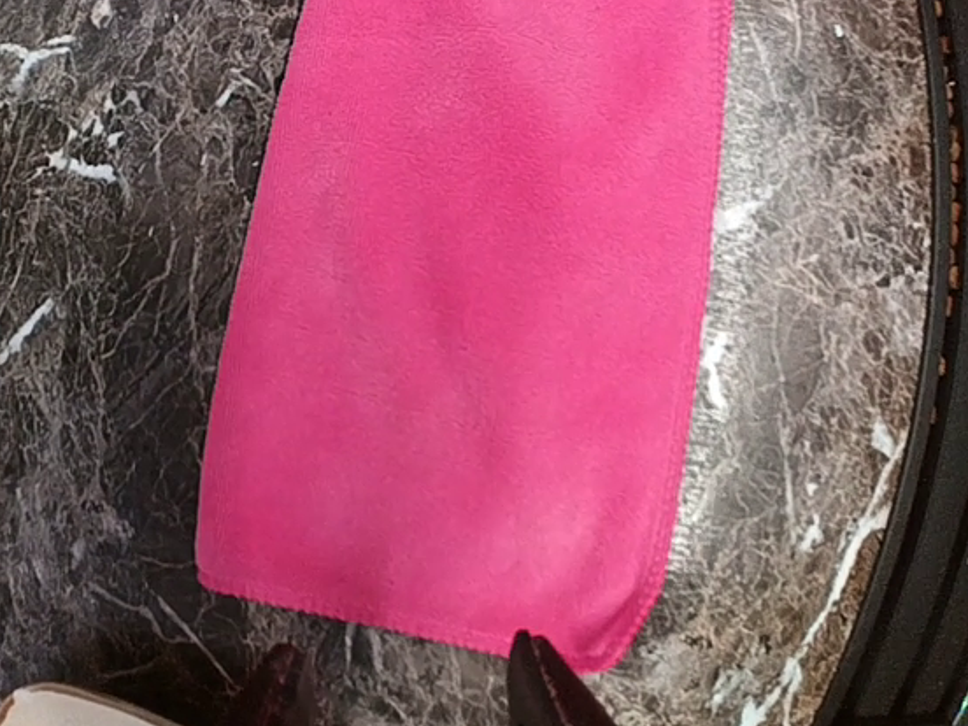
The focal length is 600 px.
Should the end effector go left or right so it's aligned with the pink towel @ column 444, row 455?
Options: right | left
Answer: right
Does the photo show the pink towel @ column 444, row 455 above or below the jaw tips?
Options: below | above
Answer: above
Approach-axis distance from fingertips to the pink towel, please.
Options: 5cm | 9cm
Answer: 9cm
